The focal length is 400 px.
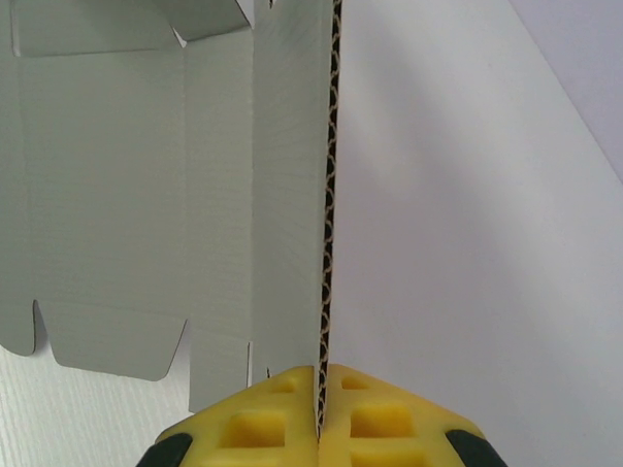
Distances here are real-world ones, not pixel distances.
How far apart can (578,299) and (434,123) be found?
21.2 cm

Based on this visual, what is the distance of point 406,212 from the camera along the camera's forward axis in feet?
1.151

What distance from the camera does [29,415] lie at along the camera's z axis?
231 mm

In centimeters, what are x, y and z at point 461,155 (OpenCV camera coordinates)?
(14.6, -7.6, 39.1)

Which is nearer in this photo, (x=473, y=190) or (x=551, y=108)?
(x=473, y=190)

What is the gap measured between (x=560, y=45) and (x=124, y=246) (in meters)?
0.511

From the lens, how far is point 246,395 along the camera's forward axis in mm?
77

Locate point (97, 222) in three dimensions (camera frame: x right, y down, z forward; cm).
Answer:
(-12.2, -0.6, 22.9)

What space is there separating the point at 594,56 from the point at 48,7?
1.655 ft

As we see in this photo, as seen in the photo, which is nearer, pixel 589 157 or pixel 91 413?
pixel 91 413

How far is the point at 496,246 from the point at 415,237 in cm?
8.2

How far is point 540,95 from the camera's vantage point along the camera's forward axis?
456 millimetres

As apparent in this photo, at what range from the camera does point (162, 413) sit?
0.249 meters

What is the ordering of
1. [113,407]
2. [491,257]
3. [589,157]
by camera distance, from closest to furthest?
[113,407]
[491,257]
[589,157]

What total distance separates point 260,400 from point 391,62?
40.5 cm

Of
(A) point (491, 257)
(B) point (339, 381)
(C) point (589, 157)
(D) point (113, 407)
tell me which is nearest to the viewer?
(B) point (339, 381)

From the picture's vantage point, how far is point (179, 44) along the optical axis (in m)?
0.209

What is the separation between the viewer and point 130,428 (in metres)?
0.242

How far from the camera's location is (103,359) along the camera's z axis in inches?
9.65

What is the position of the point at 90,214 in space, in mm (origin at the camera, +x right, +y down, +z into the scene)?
(-126, -11, 229)

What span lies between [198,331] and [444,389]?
19.1 cm

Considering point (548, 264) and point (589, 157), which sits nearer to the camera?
point (548, 264)

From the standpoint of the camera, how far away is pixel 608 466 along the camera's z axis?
0.317 m
